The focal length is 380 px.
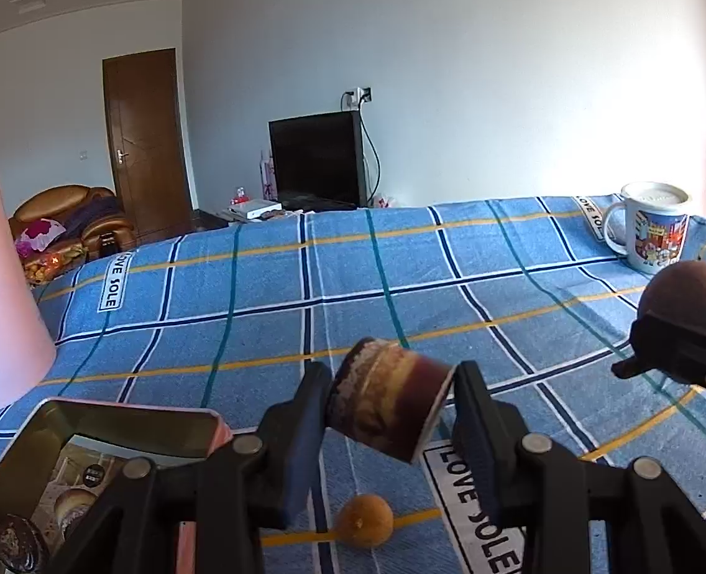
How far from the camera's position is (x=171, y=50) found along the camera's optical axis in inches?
132.02

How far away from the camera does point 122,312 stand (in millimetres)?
364

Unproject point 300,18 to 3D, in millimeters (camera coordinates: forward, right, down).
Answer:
(1776, -344, -1530)

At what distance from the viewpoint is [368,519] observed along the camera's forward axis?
0.144m

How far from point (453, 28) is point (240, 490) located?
153.2 cm

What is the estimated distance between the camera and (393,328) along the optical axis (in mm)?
322

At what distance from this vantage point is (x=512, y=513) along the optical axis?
2.47 inches

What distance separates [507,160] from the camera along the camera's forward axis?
1.218 metres

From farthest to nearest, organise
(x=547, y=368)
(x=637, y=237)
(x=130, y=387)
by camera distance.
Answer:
1. (x=637, y=237)
2. (x=130, y=387)
3. (x=547, y=368)

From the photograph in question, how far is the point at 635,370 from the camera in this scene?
11.4 cm

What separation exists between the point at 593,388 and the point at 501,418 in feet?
0.605

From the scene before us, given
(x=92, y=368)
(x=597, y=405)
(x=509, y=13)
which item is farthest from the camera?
(x=509, y=13)

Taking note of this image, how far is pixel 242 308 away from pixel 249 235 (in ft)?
0.324

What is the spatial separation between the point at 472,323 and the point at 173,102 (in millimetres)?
4482

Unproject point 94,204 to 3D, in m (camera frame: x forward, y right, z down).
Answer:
(2.828, -2.380, -0.719)

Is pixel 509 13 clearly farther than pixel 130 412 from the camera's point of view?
Yes

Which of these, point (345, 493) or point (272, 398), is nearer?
point (345, 493)

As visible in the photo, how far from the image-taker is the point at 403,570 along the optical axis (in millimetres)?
133

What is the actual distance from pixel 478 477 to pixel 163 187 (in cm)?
453.3

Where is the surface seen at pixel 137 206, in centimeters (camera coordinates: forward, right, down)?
(370.3, -244.3, -87.2)

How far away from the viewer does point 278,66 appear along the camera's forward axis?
2.083 m

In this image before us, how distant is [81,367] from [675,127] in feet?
4.477
